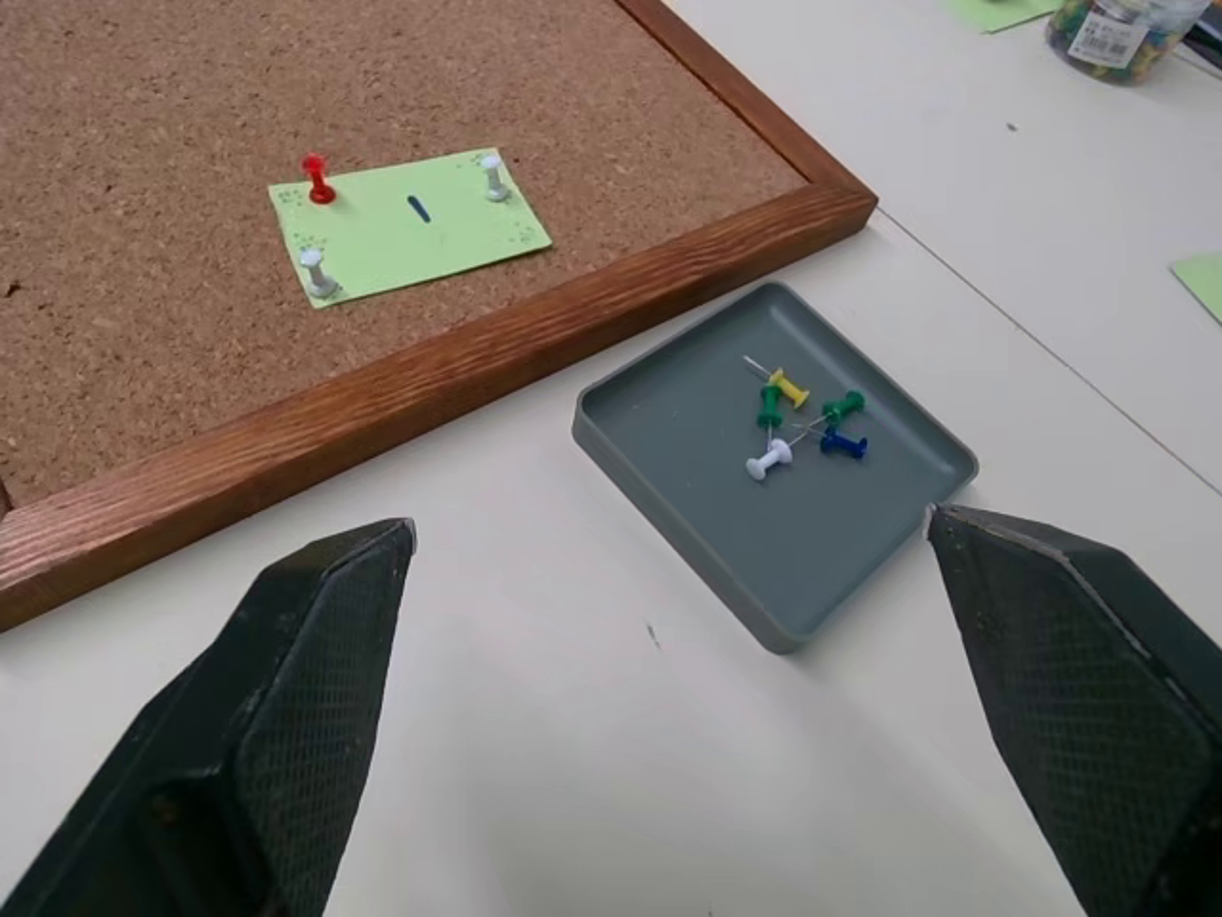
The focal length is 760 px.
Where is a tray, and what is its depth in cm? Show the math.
Position in the image: (659, 469)
Endpoints: (664, 343), (882, 564)
Size in the image = sqrt((882 - 664)^2 + (564 - 343)^2) = 310 px
Real size ≈ 8.9 cm
Depth = focal length * real size / size in the image = 760 * 8.9 / 310 = 21.8 cm
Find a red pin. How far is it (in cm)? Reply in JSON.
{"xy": [317, 180], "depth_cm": 22.3}
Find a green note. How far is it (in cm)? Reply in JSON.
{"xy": [407, 224], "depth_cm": 22.9}
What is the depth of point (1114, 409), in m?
0.269
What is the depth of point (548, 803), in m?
0.164
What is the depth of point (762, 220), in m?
0.260
